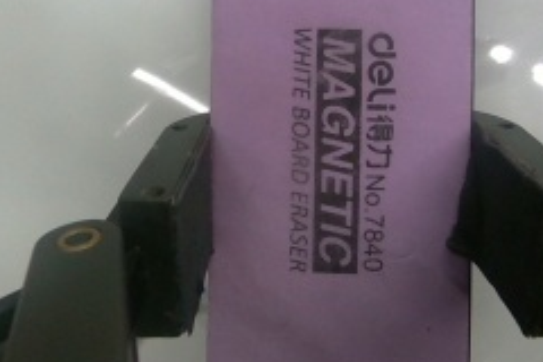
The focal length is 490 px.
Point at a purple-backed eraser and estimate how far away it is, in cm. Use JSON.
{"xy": [320, 118], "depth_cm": 8.9}
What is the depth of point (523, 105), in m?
0.124
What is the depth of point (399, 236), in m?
0.090
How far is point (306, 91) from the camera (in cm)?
8.8
